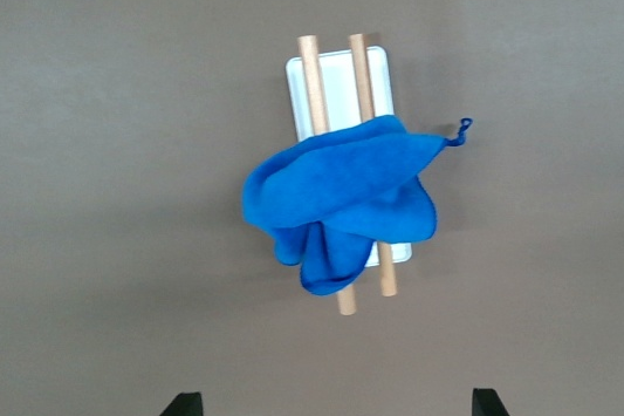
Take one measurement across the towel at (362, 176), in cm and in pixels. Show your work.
Real size ≈ 11.6 cm
Opposite edges: (336, 131), (400, 241)
Size in the image = √((400 − 336)² + (241 − 131)²) = 127 px
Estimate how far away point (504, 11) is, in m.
0.48
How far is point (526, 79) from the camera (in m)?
0.50
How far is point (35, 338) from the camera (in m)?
0.55
